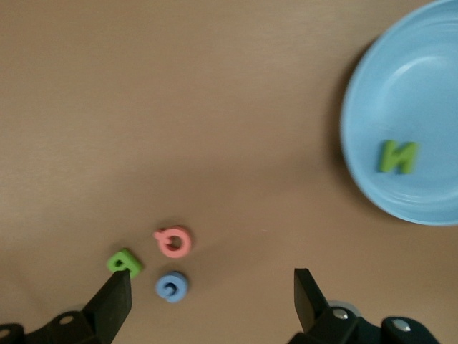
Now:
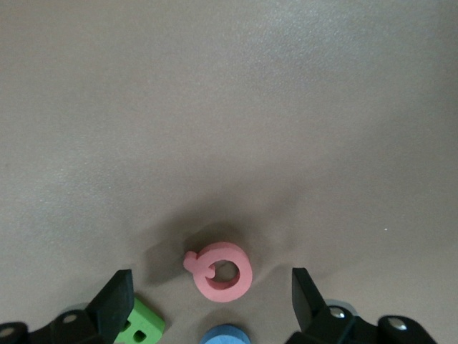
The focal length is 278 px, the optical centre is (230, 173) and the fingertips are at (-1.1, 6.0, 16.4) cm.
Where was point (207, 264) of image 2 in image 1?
[166, 236]
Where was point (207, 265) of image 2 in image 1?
[165, 236]
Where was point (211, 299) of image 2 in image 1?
[166, 255]
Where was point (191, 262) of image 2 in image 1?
[157, 234]
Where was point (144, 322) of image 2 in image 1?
[129, 262]
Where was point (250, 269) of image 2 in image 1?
[189, 242]
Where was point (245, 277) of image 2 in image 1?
[187, 246]
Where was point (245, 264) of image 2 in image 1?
[187, 239]
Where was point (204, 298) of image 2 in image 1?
[162, 254]
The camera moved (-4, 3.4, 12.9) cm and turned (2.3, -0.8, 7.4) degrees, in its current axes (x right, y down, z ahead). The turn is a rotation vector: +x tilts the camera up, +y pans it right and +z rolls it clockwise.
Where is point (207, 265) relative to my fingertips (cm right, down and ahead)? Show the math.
Match in image 1: (165, 236)
Lens distortion: small
Corrected for the turn = (165, 236) rotated by (-2.3, 0.8, -7.4) degrees = (178, 255)
Disparity in x = 178 - 207 = -29 px
Pixels from centre = 178 - 230 = -52 px
Depth = (focal length · move right - pixels from centre · move ahead) / disparity = (278 · (-4) - (-52) · 12.9) / (-29) = (-1112 - (-670.8)) / (-29) = -441.2 / (-29) = 15.2 cm
Right of the camera = (x - centre x) · depth / focal length = (207 - 230) · 15.2 / 278 = -1.3 cm
Down from the camera = (y - centre y) · depth / focal length = (265 - 173) · 15.2 / 278 = 5.0 cm
Offset = (right, down, depth) - fingertips = (-1.3, 5.0, 15.2) - (-1.1, 6.0, 16.4) = (-0.2, -1.0, -1.2) cm
Between the fingers? maybe
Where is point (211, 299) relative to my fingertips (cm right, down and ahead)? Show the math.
Match in image 1: (166, 255)
Lens distortion: small
Corrected for the turn = (166, 255) rotated by (-2.3, 0.8, -7.4) degrees = (181, 274)
Disparity in x = 181 - 211 = -30 px
Pixels from centre = 181 - 230 = -49 px
Depth = (focal length · move right - pixels from centre · move ahead) / disparity = (278 · (-4) - (-49) · 12.9) / (-30) = (-1112 - (-632.1)) / (-30) = -479.9 / (-30) = 16.0 cm
Right of the camera = (x - centre x) · depth / focal length = (211 - 230) · 16.0 / 278 = -1.1 cm
Down from the camera = (y - centre y) · depth / focal length = (299 - 173) · 16.0 / 278 = 7.3 cm
Offset = (right, down, depth) - fingertips = (-1.1, 7.3, 16.0) - (-1.1, 6.0, 16.4) = (0.0, 1.3, -0.4) cm
Between the fingers? maybe
